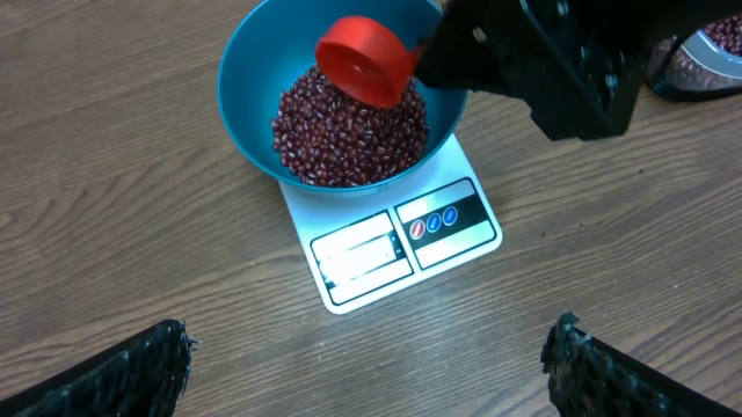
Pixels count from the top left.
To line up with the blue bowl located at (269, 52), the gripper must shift left.
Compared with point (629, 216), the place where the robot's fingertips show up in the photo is lower.
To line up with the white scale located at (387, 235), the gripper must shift right.
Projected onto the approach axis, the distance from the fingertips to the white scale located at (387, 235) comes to 19.0 cm.
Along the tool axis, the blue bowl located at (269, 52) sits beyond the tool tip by 24.2 cm.
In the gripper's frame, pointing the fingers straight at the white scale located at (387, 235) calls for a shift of 1.3 cm to the right and 7.9 cm down.
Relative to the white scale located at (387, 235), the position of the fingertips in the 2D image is lower.
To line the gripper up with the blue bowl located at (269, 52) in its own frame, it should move 7.9 cm to the left and 5.4 cm up.
